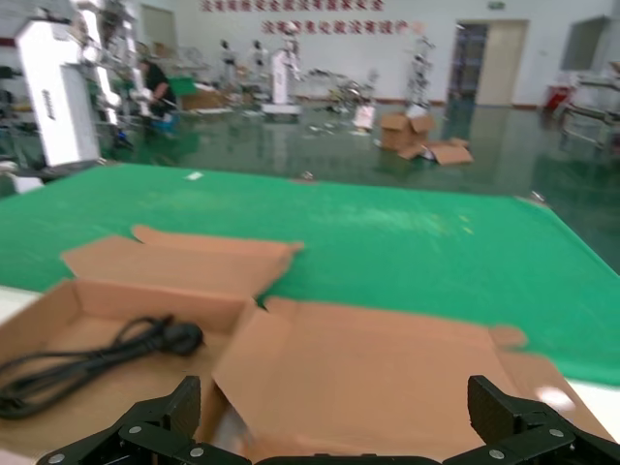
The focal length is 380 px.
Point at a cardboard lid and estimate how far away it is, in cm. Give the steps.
Location: (350, 380)
Edge pixels: (213, 378), (564, 380)
Apparent size = √((564 − 213)² + (380 − 378)²) = 351 px
Real size ≈ 31.9 cm
Distance from the camera = focal length × real size / apparent size = 380 × 31.9 / 351 = 34.5 cm
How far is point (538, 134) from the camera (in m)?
4.487
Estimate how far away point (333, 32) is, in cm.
563.1
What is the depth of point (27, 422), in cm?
34.3
